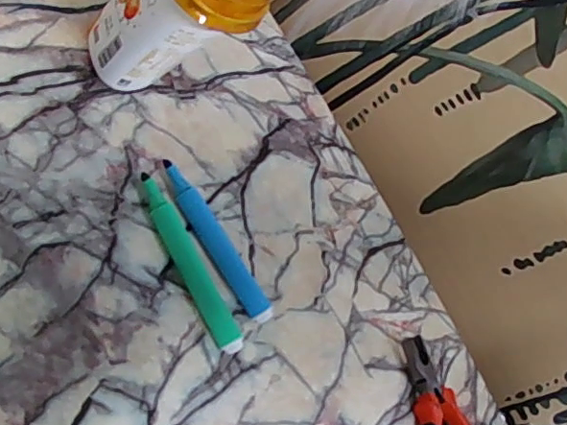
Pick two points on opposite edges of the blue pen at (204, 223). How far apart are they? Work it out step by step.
Real span ≈ 11.5 cm
Edge pixels: (168, 167), (264, 317)
Apparent span = sqrt((264 - 168)^2 + (317 - 167)^2) = 178 px
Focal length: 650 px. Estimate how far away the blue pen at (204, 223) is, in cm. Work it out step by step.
Distance = focal length * real span / apparent span = 650 * 11.5 / 178 = 42.0 cm
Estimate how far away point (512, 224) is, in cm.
68.2
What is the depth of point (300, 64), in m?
0.636
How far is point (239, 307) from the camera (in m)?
0.409
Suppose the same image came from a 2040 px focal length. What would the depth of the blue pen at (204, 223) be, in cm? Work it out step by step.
Distance = focal length * real span / apparent span = 2040 * 11.5 / 178 = 131.8 cm
